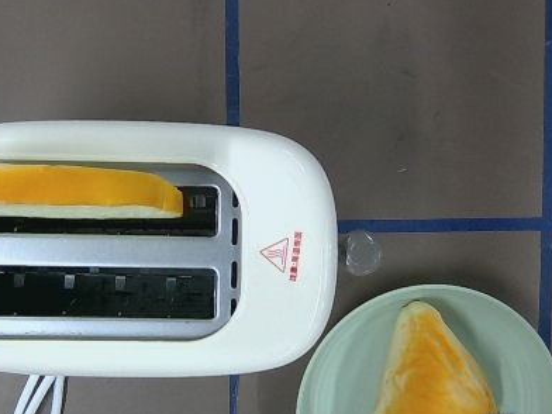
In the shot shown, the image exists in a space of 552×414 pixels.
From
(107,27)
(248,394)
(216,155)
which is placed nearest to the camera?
(216,155)

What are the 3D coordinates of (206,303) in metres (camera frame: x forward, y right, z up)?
(0.337, -0.036, -0.050)

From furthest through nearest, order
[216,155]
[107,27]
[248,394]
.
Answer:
[248,394], [107,27], [216,155]

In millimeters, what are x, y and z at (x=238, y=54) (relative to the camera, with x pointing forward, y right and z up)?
(481, -28, 113)

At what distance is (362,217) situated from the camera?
500 mm

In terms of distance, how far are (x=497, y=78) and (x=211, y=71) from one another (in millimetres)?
213

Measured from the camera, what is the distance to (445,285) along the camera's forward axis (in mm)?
483

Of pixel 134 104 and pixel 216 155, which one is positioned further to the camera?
pixel 134 104

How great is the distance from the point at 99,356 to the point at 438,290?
0.264 metres

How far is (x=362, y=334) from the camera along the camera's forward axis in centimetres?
50.1

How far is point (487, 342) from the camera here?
511 millimetres

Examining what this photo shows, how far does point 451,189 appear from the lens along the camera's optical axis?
1.653 feet

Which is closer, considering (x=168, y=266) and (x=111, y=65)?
(x=168, y=266)

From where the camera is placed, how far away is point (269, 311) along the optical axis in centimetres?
32.9

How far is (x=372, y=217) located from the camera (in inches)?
19.70

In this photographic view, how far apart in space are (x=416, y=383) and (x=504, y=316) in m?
0.087

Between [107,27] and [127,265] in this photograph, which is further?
[107,27]

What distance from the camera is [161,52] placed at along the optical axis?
47.5 cm

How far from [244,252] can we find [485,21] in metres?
0.288

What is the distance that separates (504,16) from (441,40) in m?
0.050

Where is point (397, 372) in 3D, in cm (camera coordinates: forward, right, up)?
(47.6, 8.6, -11.8)

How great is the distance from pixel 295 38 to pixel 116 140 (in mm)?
207

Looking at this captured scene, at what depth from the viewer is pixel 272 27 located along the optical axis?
0.481 meters
